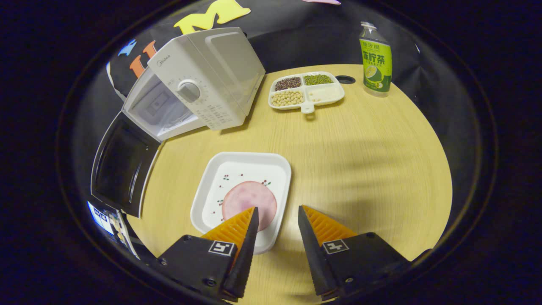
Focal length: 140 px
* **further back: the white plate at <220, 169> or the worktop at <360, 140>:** The white plate.
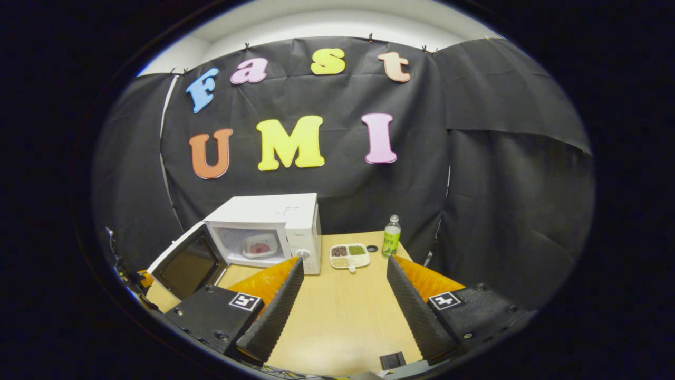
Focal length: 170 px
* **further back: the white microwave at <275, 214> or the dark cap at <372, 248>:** The dark cap.
